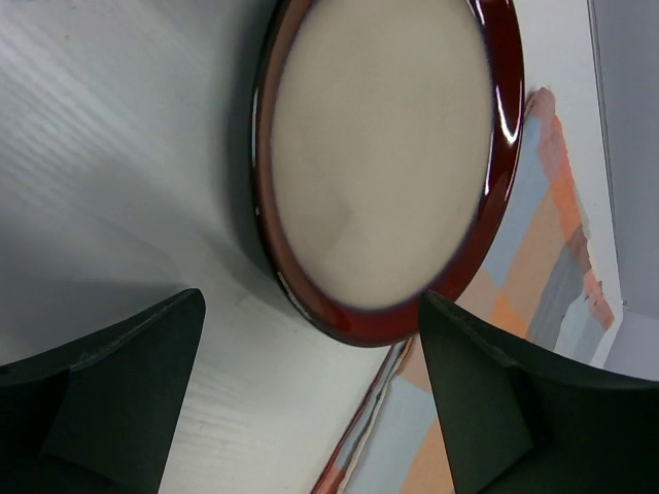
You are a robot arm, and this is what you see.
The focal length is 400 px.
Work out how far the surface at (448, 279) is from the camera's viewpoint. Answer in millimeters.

262

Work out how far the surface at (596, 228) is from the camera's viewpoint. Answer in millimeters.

499

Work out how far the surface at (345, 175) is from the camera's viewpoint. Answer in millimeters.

193

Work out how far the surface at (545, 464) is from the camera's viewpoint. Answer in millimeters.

68

